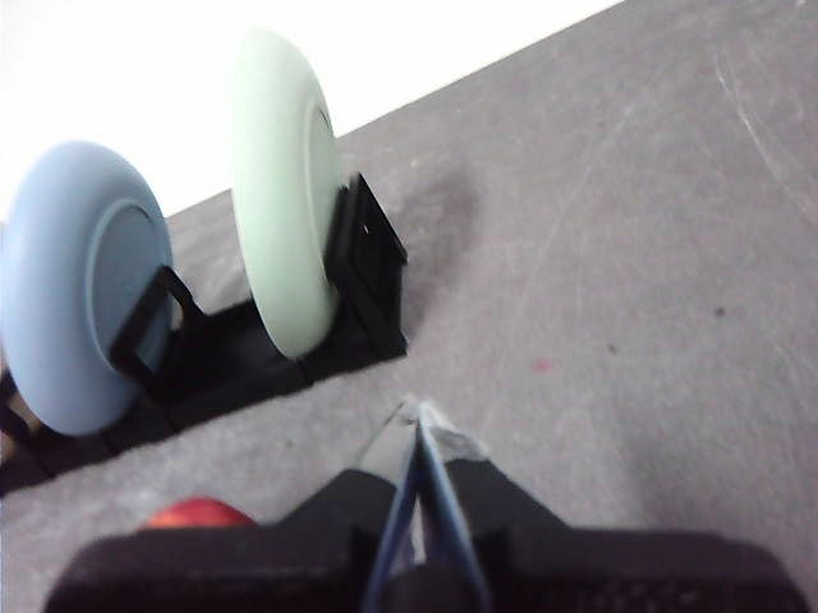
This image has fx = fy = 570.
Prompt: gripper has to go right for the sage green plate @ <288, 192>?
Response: no

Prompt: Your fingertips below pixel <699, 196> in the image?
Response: yes

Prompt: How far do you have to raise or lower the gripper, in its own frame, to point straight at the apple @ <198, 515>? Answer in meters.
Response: down by 0.100

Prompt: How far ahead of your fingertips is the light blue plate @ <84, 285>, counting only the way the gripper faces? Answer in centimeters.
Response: 21.1

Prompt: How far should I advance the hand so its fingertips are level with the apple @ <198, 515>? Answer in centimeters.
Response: 8.2

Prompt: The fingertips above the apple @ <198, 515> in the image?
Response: yes

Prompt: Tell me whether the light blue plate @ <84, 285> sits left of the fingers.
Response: yes

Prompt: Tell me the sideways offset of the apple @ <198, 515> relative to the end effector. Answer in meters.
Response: left by 0.093

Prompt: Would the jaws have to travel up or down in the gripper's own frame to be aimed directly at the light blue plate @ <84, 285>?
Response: down

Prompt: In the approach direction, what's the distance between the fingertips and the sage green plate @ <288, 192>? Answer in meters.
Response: 0.175

